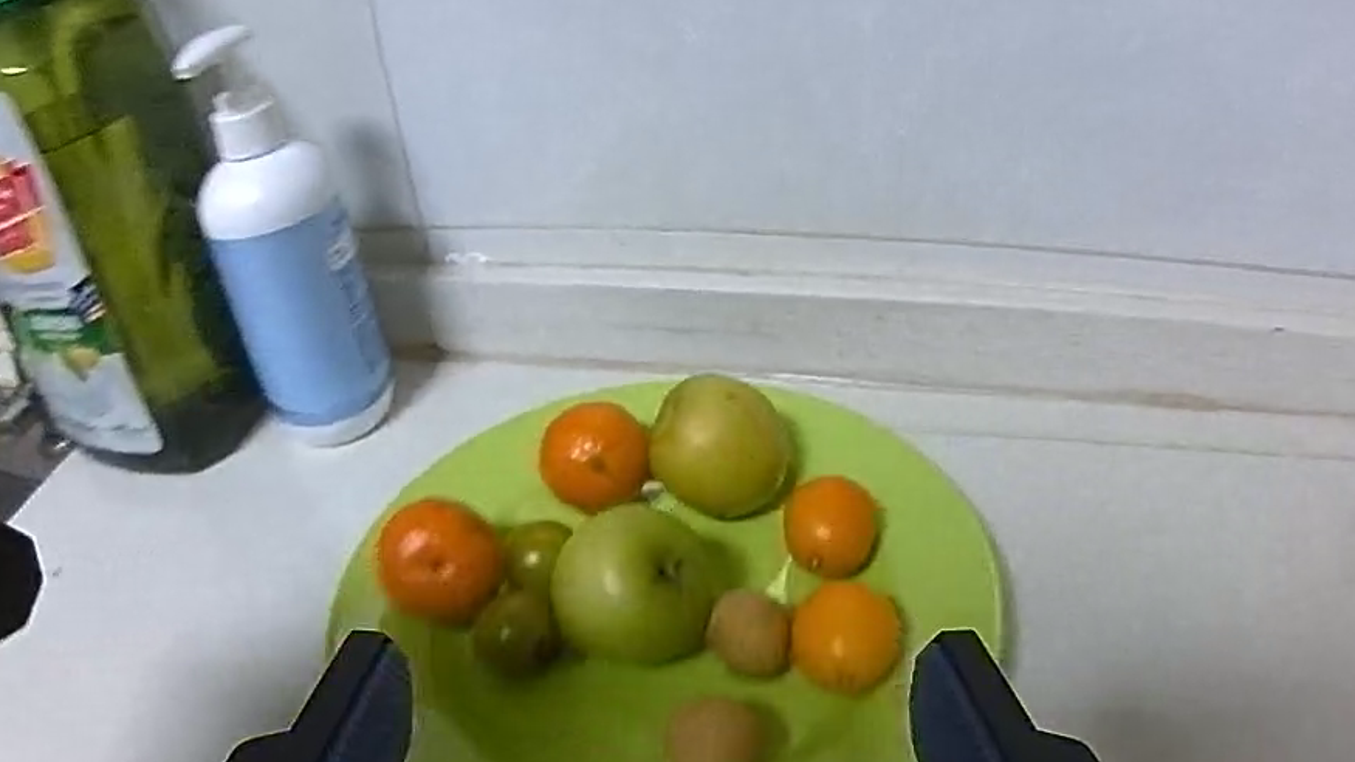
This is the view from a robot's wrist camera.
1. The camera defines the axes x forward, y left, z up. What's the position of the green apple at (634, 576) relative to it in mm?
(278, 8, -56)
